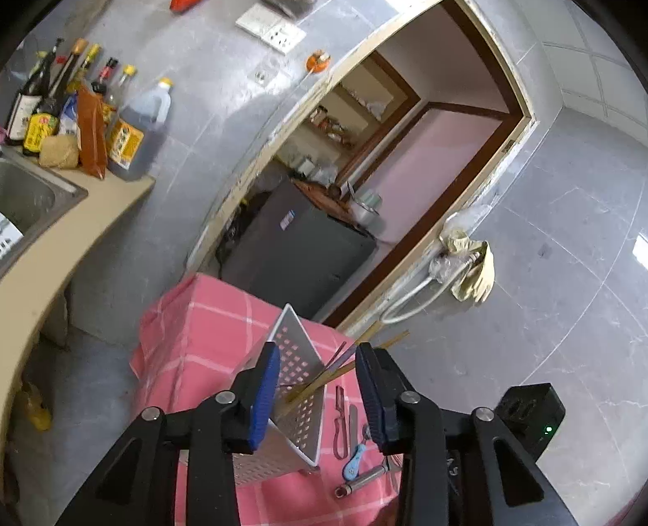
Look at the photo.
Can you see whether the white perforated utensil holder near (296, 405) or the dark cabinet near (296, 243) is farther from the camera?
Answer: dark cabinet
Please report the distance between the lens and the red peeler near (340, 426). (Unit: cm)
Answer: 36.4
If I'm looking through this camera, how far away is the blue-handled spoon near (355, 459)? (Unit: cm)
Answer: 30.7
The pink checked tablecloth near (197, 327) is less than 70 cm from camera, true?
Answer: Yes.
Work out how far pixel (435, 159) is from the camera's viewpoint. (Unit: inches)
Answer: 55.2
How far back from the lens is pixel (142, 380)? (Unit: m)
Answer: 0.334
